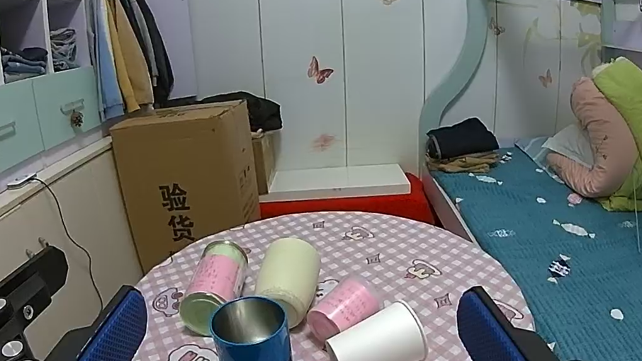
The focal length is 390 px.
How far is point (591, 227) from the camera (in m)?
1.063
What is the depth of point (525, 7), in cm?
161.3
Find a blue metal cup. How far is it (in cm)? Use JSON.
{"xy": [254, 360], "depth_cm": 29.2}
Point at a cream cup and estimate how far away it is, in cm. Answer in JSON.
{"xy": [288, 278], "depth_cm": 44.9}
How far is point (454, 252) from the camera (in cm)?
57.4
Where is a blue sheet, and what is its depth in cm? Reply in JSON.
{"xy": [615, 275], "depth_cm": 80.7}
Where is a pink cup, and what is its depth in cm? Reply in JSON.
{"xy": [344, 306], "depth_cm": 40.8}
